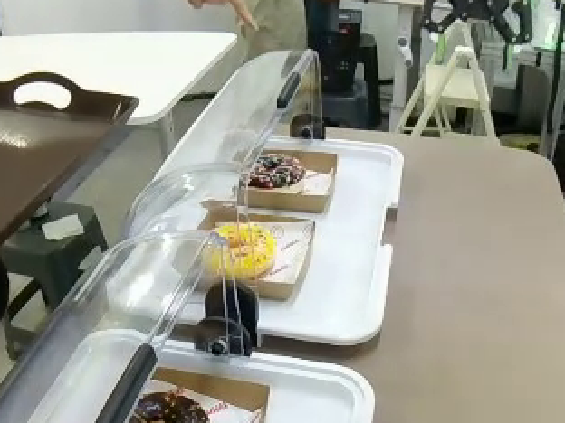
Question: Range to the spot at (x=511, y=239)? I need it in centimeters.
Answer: 84.7 centimeters

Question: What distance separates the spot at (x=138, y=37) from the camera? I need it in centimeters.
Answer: 162.8 centimeters

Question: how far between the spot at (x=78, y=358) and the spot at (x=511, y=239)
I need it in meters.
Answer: 0.628 meters

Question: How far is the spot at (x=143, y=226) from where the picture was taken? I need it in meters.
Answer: 0.585 meters

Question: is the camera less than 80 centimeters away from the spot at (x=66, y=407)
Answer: yes

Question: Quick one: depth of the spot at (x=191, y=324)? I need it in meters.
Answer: 0.666 meters

